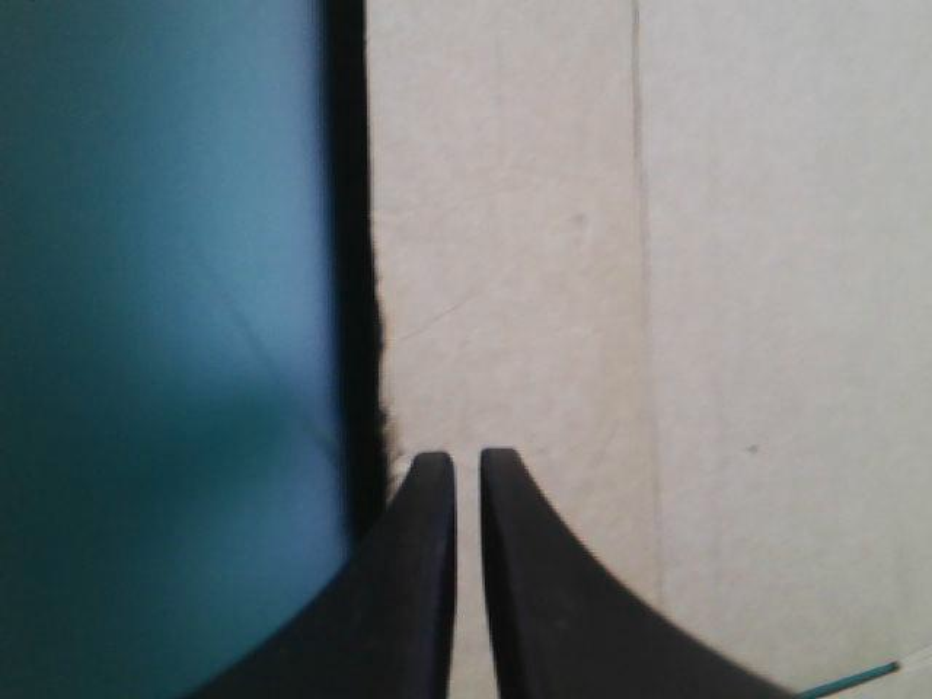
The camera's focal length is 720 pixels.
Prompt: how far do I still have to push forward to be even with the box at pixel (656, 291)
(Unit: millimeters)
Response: Close to 138 millimeters.

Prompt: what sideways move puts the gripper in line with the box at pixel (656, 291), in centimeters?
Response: 6.8 centimeters to the right, approximately.

